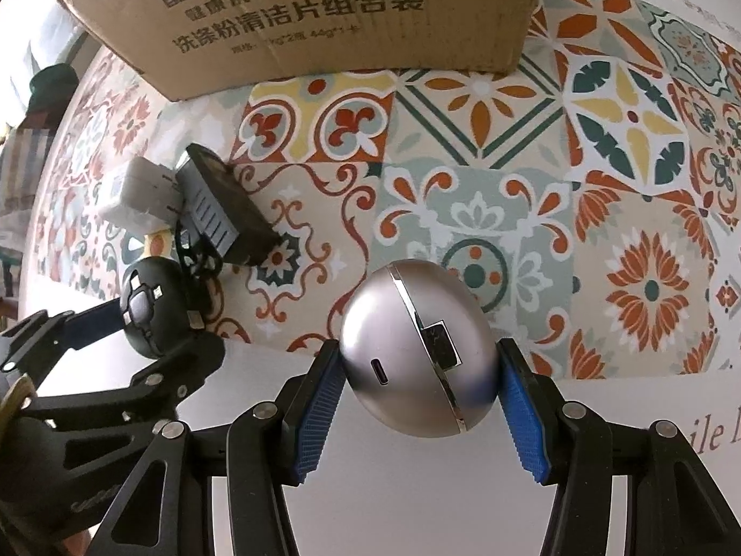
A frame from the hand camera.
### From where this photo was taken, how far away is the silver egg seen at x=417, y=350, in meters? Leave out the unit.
0.097

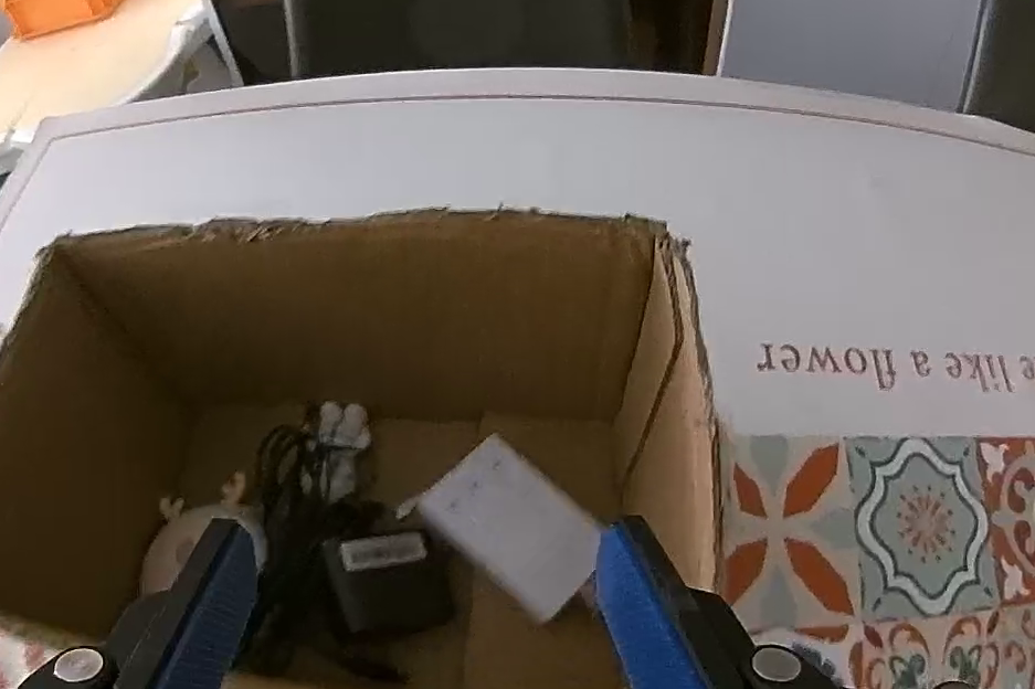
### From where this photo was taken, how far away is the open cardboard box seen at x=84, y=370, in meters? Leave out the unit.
0.260

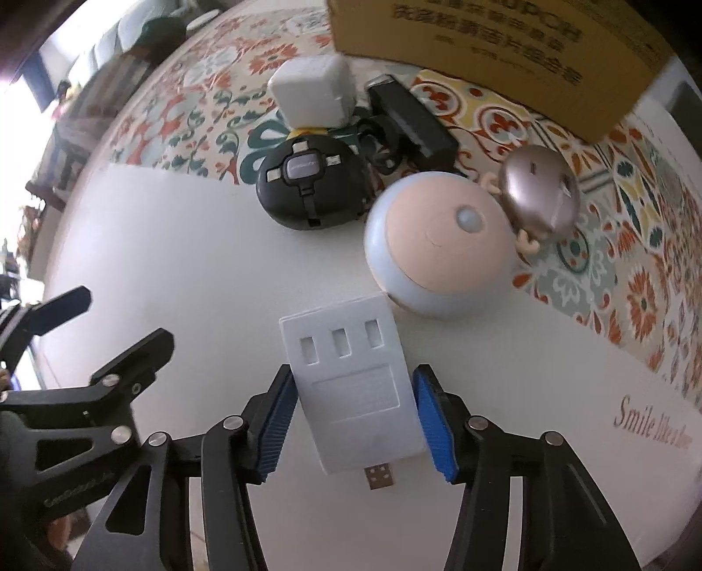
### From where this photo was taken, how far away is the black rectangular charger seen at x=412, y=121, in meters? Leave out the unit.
0.115

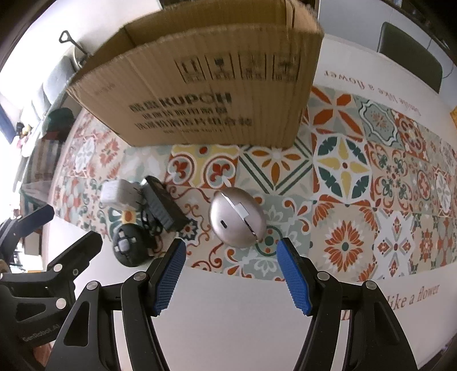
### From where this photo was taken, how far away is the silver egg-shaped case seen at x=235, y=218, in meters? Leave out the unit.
0.160

